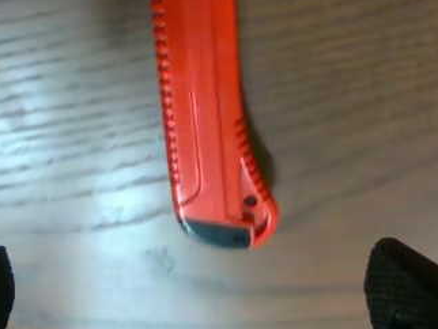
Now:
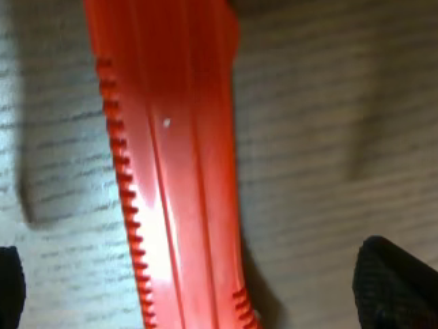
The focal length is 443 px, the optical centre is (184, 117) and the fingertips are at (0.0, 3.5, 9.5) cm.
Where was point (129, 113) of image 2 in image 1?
out of view
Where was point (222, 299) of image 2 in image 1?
[226, 126]
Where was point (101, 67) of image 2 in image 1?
out of view
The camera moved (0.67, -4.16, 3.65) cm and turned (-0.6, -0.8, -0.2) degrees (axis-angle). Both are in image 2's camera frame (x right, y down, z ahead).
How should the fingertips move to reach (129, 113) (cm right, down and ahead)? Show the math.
In image 1: out of view, so can't triangulate
Estimated depth ≈ 8.1 cm
Right of the camera = (x − centre x) × depth ÷ focal length = (129 − 184) × 8.1 ÷ 443 = -1.0 cm
Down from the camera = (y − centre y) × depth ÷ focal length = (113 − 117) × 8.1 ÷ 443 = -0.1 cm
Offset = (right, down, depth) − fingertips = (-1.0, -0.1, 8.1) − (0.0, 3.5, 9.5) = (-1.0, -3.6, -1.4) cm
Between the fingers? no
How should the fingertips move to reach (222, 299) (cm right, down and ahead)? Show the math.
In image 1: (226, 126)
Lens distortion: small
With the camera's turn undone = (226, 126) rotated by (0.6, 0.8, 0.2) degrees = (232, 122)
Parallax in y = 122 − 299 = -177 px
Pixels from centre = 122 − 117 = 5 px
Depth = (focal length × move down − pixels from centre × move ahead) ÷ parallax = (443 × (-4.16) − 5 × 3.65) ÷ (-177) = (-1842.88 − 18.25) ÷ (-177) = -1861.13 ÷ (-177) = 10.5 cm
Right of the camera = (x − centre x) × depth ÷ focal length = (222 − 184) × 10.5 ÷ 443 = 0.9 cm
Down from the camera = (y − centre y) × depth ÷ focal length = (299 − 117) × 10.5 ÷ 443 = 4.3 cm
Offset = (right, down, depth) − fingertips = (0.9, 4.3, 10.5) − (0.0, 3.5, 9.5) = (0.9, 0.8, 1.0) cm
Between the fingers? maybe
